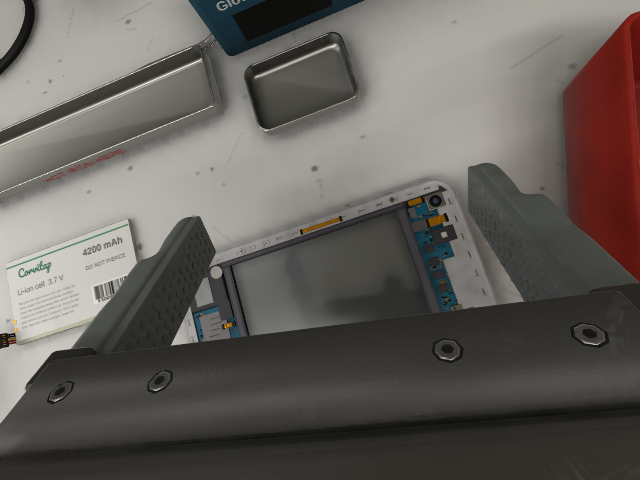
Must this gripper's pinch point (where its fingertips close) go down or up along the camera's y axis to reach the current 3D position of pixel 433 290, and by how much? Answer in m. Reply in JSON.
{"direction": "down", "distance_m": 0.041}

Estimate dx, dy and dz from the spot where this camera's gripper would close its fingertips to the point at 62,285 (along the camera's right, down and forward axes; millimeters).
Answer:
(-190, 44, 107)

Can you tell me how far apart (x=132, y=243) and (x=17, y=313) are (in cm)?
10.5

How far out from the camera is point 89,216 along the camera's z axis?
26.6cm

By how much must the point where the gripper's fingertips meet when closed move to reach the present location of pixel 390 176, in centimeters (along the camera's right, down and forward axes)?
(4.0, -2.9, 7.5)

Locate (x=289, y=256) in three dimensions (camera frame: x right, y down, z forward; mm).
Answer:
(-19, 11, 229)

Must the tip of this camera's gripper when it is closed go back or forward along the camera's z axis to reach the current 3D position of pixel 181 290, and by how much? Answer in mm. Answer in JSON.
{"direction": "back", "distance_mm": 20}

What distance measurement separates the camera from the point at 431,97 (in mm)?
228

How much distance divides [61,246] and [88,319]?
59 mm

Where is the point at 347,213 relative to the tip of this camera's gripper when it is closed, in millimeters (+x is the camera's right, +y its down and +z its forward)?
(12, -5, 70)

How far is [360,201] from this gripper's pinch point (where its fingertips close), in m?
0.08

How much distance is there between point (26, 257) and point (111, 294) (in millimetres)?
80

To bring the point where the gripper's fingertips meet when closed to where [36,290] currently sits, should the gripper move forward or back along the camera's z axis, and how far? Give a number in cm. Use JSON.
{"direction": "forward", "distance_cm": 11.1}

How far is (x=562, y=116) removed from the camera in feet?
0.69

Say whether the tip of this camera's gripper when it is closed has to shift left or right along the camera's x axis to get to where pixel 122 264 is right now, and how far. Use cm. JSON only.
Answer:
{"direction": "left", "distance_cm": 14.3}

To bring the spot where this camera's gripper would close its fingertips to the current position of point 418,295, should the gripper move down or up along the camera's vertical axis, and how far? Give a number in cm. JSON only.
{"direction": "down", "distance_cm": 4.4}

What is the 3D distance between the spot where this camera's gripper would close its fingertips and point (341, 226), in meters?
0.07

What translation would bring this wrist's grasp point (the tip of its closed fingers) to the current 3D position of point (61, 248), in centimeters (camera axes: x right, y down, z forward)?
(-19.4, 1.8, 11.1)

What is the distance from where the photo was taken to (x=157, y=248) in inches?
9.94

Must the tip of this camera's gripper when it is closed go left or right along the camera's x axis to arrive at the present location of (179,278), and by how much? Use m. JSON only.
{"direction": "left", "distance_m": 0.056}
